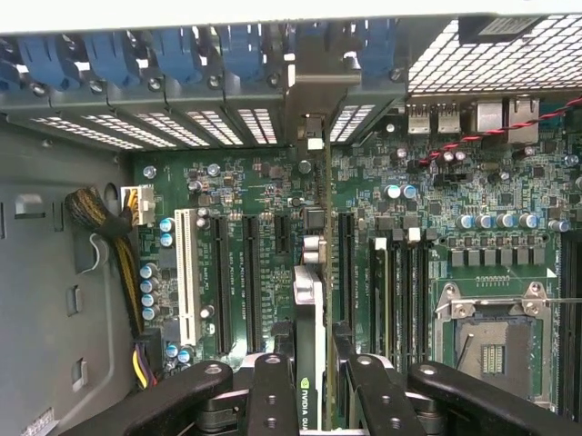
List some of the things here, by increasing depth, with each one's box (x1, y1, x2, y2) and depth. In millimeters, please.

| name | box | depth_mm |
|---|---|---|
| blue plastic clip | [152, 28, 203, 84] | 104 |
| blue plastic clip | [218, 25, 263, 81] | 105 |
| blue plastic clip | [84, 32, 140, 87] | 107 |
| blue plastic clip | [17, 35, 81, 91] | 107 |
| blue plastic clip | [356, 19, 396, 77] | 109 |
| bundled power cable | [65, 187, 143, 338] | 164 |
| white pci slot | [175, 209, 202, 345] | 219 |
| blue capacitor | [401, 185, 416, 200] | 221 |
| black pcie slot | [210, 216, 233, 354] | 223 |
| black pcie slot | [274, 213, 291, 254] | 223 |
| black memory slot | [337, 213, 356, 334] | 224 |
| black pcie slot | [242, 215, 263, 353] | 225 |
| blue capacitor | [159, 218, 175, 233] | 225 |
| blue capacitor | [160, 233, 174, 248] | 225 |
| black pcie slot | [398, 242, 416, 372] | 225 |
| black pcie slot | [558, 232, 582, 422] | 229 |
| blue capacitor | [166, 343, 179, 359] | 230 |
| black pcie slot | [416, 240, 430, 362] | 230 |
| green motherboard | [134, 115, 582, 410] | 230 |

